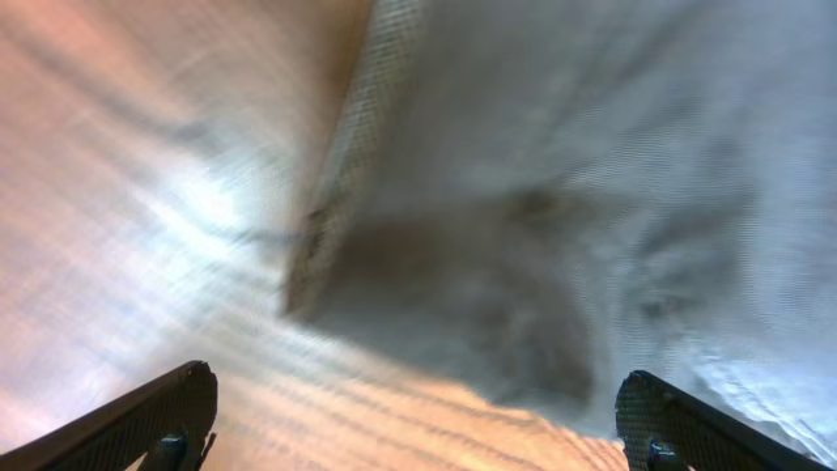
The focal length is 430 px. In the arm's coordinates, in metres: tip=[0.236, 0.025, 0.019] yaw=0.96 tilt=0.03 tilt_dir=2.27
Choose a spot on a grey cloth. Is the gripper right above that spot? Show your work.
Grey cloth: at (591, 241)
Going straight down, the gripper lands at: (415, 311)
Gap right in the picture ≈ 0.047 m
Gap up in the picture ≈ 0.023 m
Picture right, in the arm's axes = (cos(yaw), sin(yaw)) = (cos(0.96), sin(0.96)) = (0.574, 0.819)
Picture up, in the arm's axes = (-sin(yaw), cos(yaw)) = (-0.819, 0.574)
Move = gap right × picture right + gap up × picture up = 0.047 × (0.574, 0.819) + 0.023 × (-0.819, 0.574) = (0.008, 0.052) m
Goal = tip + move = (0.236, 0.025) + (0.008, 0.052) = (0.244, 0.077) m
Distance to move = √(0.008² + 0.052²) = 0.053 m
Lined up (within 0.02 m)? 0.053 ≥ 0.02, so no
